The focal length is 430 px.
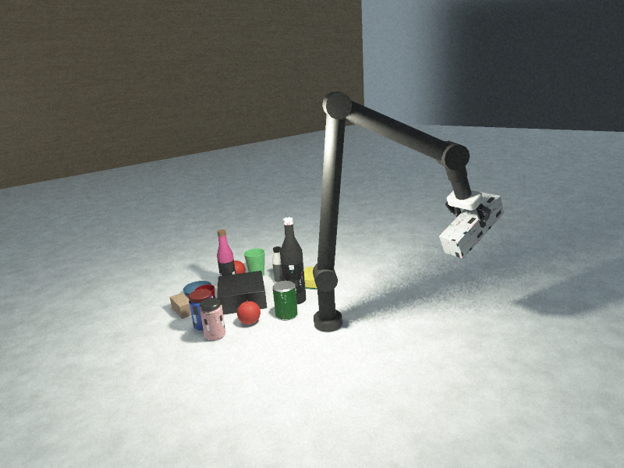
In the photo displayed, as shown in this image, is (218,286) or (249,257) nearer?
(218,286)

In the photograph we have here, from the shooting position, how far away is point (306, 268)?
168.2cm

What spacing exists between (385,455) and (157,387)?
611mm

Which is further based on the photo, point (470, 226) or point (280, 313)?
point (280, 313)

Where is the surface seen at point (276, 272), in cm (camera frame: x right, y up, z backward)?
(-13.3, -14.5, -163.1)

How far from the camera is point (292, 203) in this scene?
269.7cm

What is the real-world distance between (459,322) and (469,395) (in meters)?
0.32

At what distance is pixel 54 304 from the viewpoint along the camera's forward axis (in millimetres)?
1629

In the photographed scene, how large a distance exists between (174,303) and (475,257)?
1.18 metres

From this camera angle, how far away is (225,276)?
1.60 metres

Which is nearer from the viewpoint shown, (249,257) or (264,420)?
(264,420)

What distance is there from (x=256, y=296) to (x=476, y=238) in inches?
28.55

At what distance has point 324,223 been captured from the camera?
4.036ft

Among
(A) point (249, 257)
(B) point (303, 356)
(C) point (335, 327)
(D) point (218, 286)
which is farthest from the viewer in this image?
(A) point (249, 257)

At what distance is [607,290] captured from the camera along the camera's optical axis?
4.747 feet

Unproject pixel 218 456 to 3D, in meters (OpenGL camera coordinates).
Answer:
(-0.196, -0.469, -0.914)

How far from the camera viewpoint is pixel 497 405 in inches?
39.27

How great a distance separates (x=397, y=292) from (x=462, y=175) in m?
0.52

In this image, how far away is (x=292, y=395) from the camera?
107.6 centimetres

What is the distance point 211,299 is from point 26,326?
702 mm

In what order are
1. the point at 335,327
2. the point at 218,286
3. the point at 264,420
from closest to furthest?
1. the point at 264,420
2. the point at 335,327
3. the point at 218,286

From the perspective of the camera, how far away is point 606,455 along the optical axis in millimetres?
852

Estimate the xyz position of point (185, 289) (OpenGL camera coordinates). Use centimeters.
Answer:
(-47.0, -20.7, -161.1)
